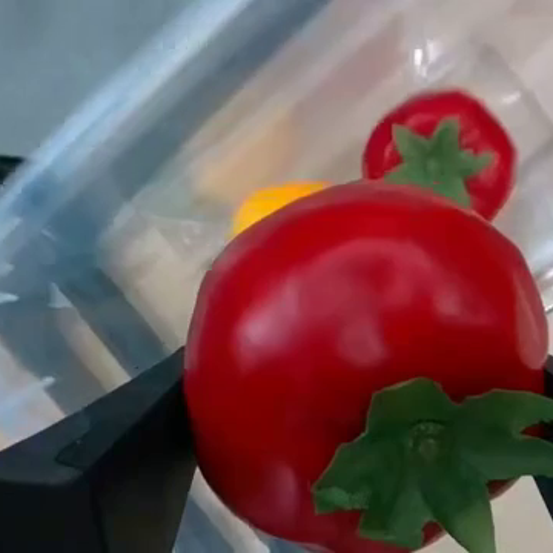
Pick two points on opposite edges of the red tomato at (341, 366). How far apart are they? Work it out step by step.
True span ≈ 6.5 cm
Edge pixels: (223, 499), (476, 216)
Apparent span = √((476 − 223)² + (499 − 216)²) = 380 px
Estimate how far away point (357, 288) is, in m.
0.073
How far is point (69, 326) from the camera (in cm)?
30.8
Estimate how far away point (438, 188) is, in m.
0.208
